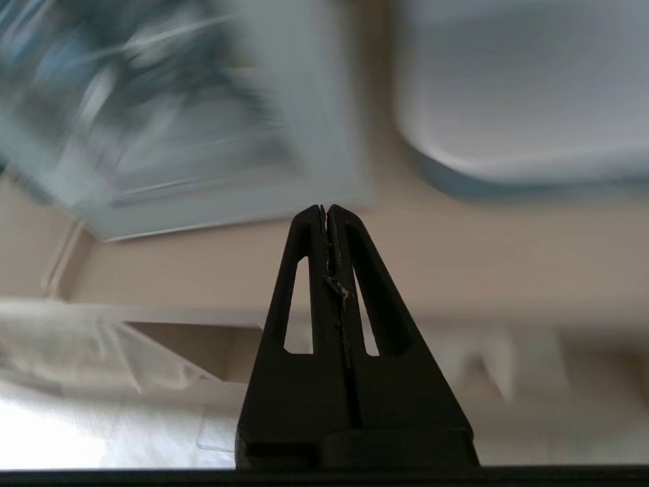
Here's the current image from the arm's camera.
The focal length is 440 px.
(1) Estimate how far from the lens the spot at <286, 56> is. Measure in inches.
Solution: About 13.8 inches from the camera.
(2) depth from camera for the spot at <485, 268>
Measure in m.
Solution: Roughly 0.465 meters from the viewpoint.
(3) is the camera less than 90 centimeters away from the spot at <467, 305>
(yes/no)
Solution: yes
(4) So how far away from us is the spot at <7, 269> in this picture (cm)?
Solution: Somewhere near 65.3 centimeters.
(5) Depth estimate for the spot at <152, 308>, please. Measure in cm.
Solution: Roughly 54.4 centimeters from the viewpoint.
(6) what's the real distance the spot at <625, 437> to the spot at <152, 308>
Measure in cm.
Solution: Estimated: 85.4 centimeters.
